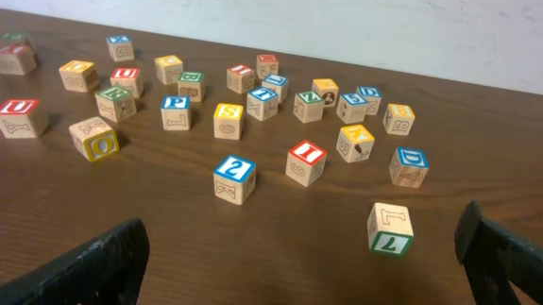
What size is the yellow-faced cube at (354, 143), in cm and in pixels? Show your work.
Physical size ≈ 4.1 cm
Edges: (337, 143), (373, 143)
Size in the image = 373 − 337 = 36 px
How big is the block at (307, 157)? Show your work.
Physical size ≈ 4.2 cm
Edges: (295, 179), (315, 144)
Size in the image = √((315 − 295)² + (179 − 144)²) = 40 px
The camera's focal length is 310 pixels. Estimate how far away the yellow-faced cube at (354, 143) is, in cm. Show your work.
Depth = focal length × physical size / size in the image = 310 × 4.1 / 36 = 35.3 cm
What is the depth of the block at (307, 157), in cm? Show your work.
Depth = focal length × physical size / size in the image = 310 × 4.2 / 40 = 32.5 cm
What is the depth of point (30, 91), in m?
0.396
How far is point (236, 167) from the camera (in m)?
0.283
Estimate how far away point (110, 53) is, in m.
0.506
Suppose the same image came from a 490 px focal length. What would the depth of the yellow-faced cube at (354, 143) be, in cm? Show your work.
Depth = focal length × physical size / size in the image = 490 × 4.1 / 36 = 55.8 cm
